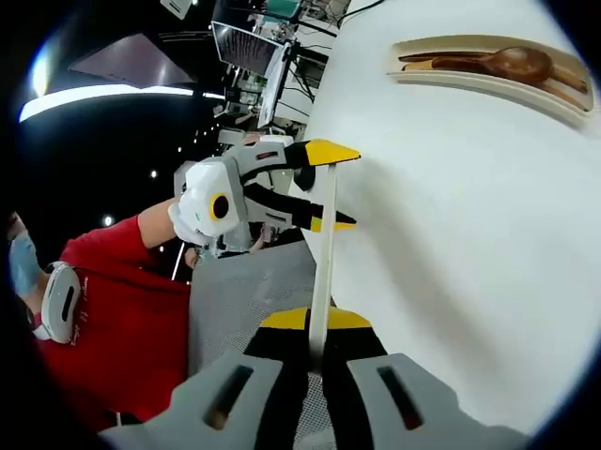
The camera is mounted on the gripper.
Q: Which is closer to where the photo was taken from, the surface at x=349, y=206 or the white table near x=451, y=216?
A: the white table near x=451, y=216
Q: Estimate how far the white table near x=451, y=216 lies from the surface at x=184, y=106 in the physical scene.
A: around 410.0 cm
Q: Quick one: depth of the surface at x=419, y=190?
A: around 18.2 cm
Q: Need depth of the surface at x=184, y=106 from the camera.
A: around 268.3 cm
